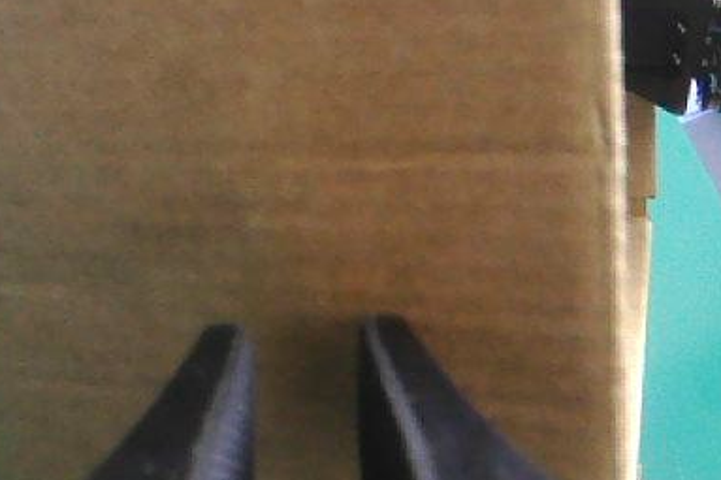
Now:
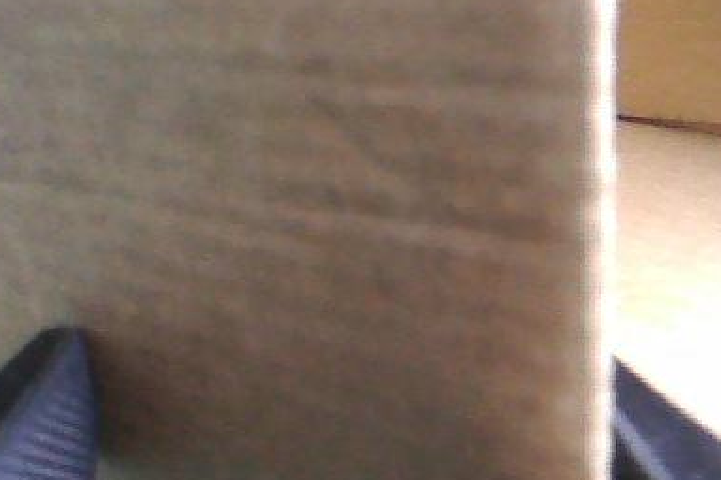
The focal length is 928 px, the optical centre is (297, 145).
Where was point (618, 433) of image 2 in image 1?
moved
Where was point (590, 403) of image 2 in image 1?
moved
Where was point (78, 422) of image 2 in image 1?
on the gripper
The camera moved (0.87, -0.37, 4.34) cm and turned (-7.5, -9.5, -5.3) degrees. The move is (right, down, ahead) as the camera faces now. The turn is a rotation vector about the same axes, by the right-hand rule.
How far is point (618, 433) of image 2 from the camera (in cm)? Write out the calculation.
Match in image 1: it moved, so can't triangulate
Depth by eye ≈ 8.7 cm
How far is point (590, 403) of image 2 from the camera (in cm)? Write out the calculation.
Match in image 1: it moved, so can't triangulate
Depth by eye ≈ 7.7 cm
